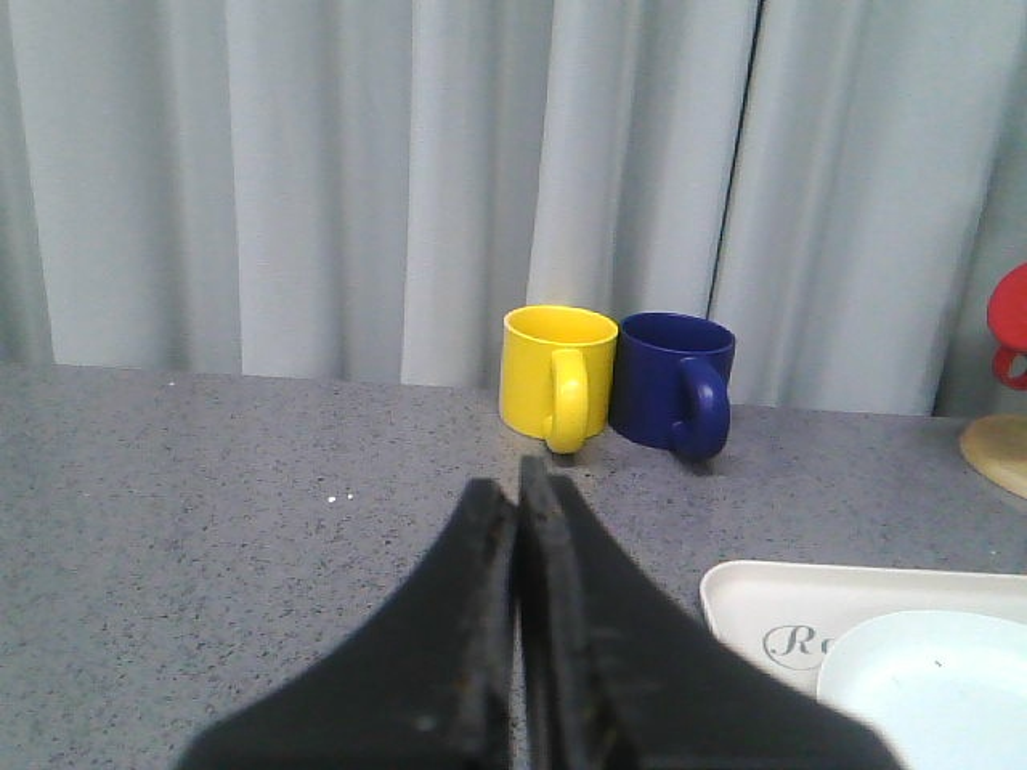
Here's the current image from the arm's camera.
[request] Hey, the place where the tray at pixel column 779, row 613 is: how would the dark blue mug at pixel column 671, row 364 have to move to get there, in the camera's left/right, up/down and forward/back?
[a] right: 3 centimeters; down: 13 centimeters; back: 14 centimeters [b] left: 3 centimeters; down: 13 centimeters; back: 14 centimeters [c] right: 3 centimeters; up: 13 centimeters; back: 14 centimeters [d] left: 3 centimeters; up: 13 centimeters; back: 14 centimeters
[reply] a
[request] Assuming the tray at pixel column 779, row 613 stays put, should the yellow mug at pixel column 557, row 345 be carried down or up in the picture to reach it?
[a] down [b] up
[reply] a
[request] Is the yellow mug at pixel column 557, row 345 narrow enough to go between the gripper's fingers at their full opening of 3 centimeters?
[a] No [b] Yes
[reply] a
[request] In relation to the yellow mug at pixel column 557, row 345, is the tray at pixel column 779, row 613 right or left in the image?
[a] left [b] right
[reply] b
